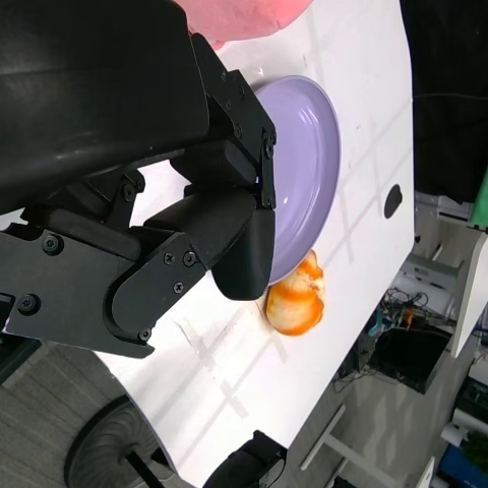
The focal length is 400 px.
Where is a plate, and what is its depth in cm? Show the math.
Position in the image: (297, 104)
Edge pixels: (295, 77), (307, 252)
Span in pixels = √((307 - 295)² + (252 - 77)²) = 175 px
Actual span ≈ 19.8 cm
Depth = focal length × actual span / span in pixels = 400 × 19.8 / 175 = 45.3 cm
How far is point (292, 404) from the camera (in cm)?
63.6
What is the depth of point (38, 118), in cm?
6.1
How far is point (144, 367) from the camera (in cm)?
36.4
